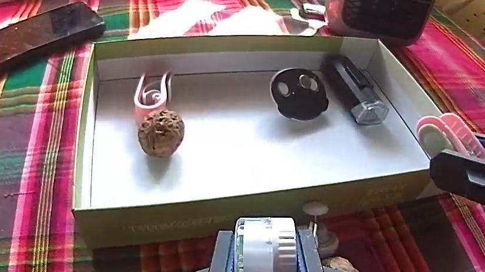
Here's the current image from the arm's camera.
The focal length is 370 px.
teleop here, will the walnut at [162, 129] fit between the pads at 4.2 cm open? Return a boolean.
true
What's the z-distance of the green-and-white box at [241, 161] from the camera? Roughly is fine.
23 cm
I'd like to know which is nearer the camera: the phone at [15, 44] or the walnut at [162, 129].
the walnut
